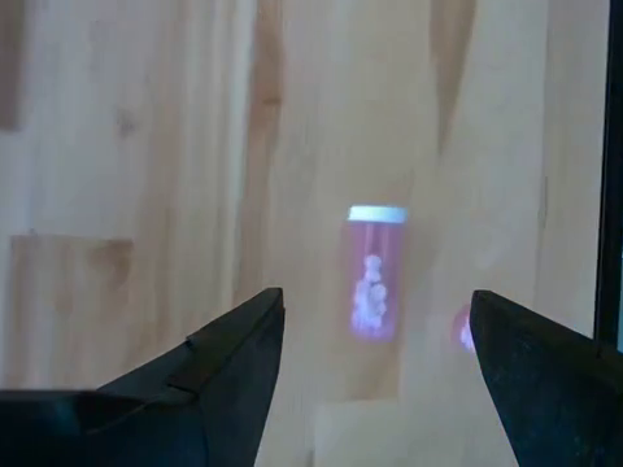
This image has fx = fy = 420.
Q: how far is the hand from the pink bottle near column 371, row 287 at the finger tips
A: 120 mm
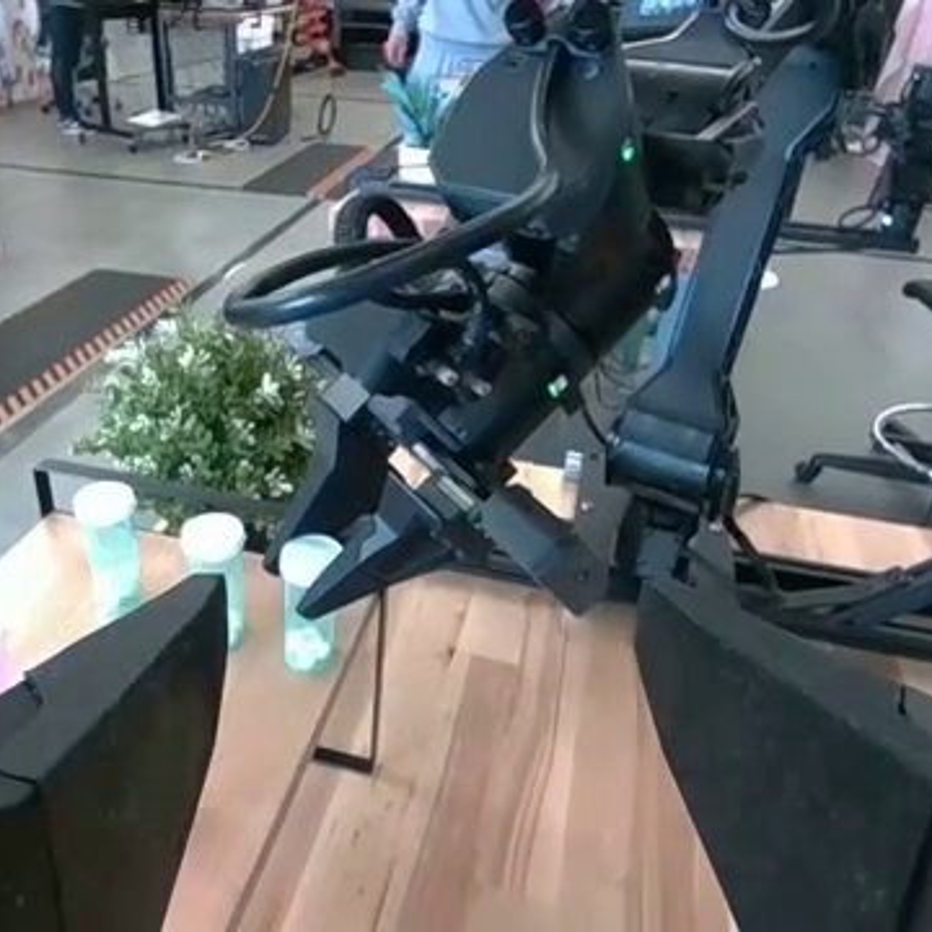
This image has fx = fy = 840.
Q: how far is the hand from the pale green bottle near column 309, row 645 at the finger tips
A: 282 mm
